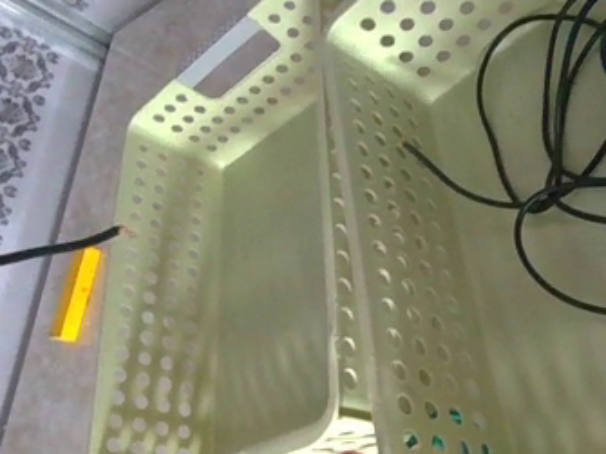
The point at <132, 15> is less than 40 centimetres from camera, true? Answer yes or no.
Answer: no
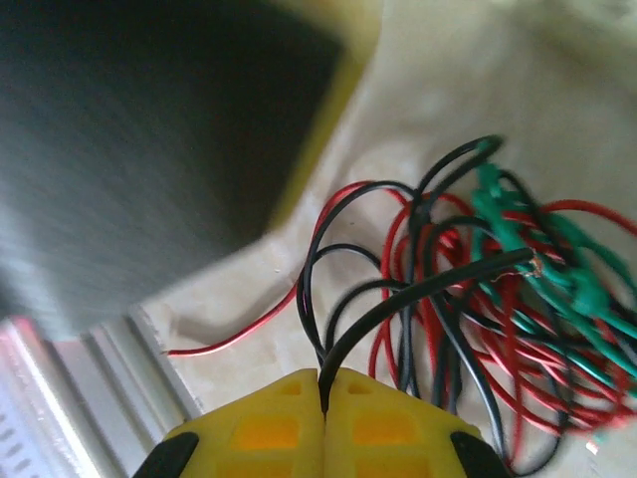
The point at <523, 81> is less than 19 centimetres from camera, true? Answer yes or no.
Answer: yes
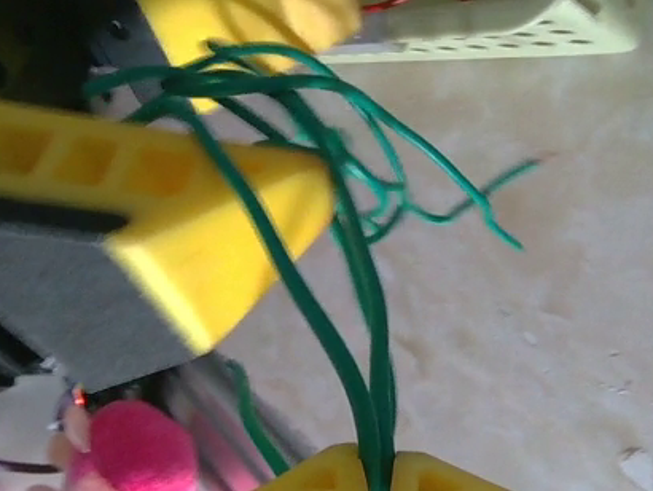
The point at <54, 164> is less than 7 centimetres from camera, true? Answer yes or no.
Answer: no
